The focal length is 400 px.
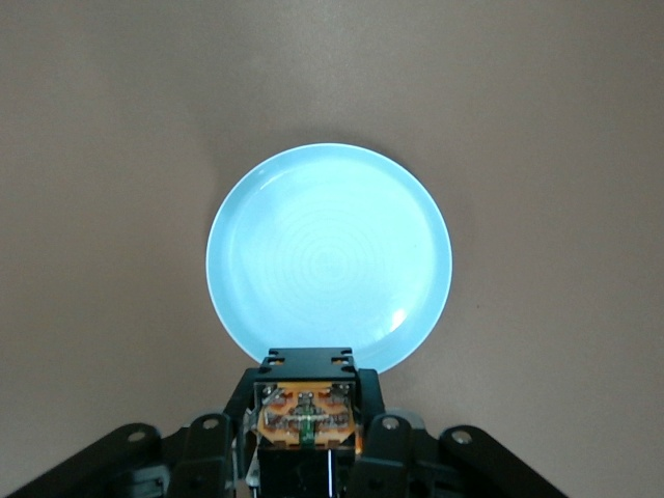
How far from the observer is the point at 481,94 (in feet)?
0.99

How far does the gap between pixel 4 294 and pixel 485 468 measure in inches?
15.06

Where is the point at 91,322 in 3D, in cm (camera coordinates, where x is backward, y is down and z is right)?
(-33.0, 5.7, -20.2)

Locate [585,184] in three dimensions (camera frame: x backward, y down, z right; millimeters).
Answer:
(-314, -55, 197)

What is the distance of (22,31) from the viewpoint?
29.0cm

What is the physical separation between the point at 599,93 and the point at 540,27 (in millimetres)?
67

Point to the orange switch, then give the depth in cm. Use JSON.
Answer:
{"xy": [307, 413], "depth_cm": 13.3}

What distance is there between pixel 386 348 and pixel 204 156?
20.7cm

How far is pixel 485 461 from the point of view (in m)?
0.10

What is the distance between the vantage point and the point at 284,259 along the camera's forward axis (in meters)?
0.32

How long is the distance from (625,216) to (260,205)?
11.37 inches

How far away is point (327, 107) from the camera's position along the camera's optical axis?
30.2cm

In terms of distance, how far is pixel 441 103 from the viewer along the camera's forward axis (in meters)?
0.30

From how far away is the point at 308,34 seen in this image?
11.50 inches

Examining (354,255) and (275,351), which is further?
(354,255)

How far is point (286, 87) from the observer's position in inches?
11.77

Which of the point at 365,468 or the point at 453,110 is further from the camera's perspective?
the point at 453,110
